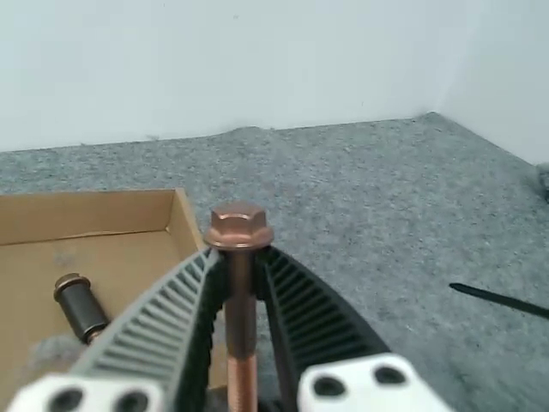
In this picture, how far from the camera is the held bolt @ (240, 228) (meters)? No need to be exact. about 0.11 meters
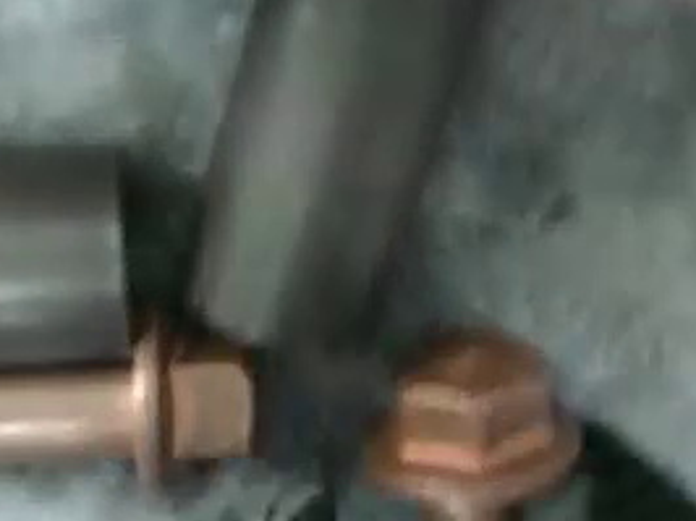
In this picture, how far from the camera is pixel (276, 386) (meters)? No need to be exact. about 0.12 meters
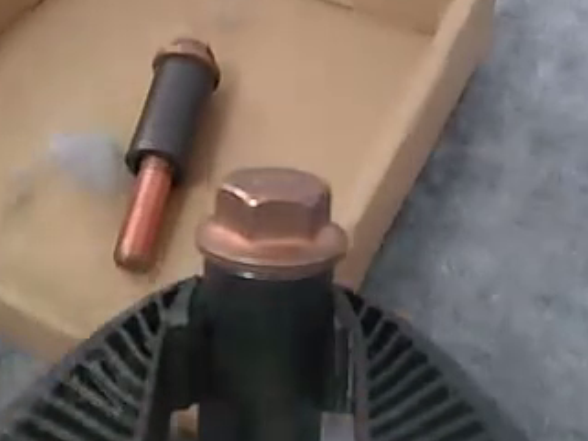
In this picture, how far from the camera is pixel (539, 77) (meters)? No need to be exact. about 0.25 meters
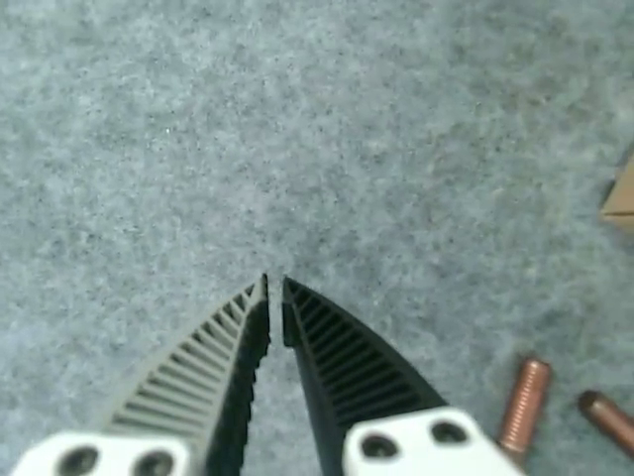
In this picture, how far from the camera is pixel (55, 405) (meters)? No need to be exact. about 0.15 meters
